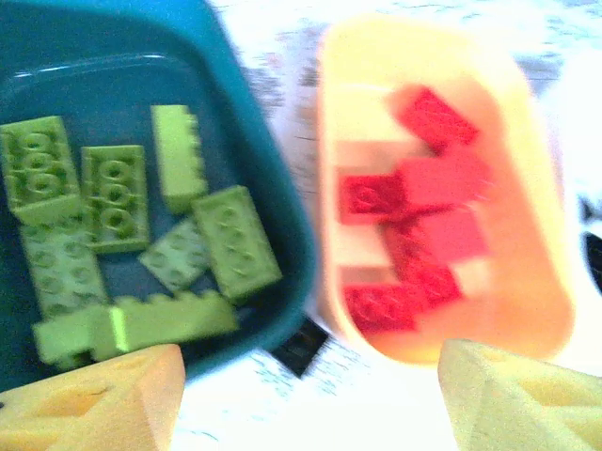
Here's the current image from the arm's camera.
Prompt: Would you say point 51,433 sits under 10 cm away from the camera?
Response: yes

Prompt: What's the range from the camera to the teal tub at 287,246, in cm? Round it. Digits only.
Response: 22

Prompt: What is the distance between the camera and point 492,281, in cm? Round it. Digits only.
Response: 28

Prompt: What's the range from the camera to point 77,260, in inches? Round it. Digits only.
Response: 8

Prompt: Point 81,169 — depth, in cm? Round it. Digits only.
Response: 24

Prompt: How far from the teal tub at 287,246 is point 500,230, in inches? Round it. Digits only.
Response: 7

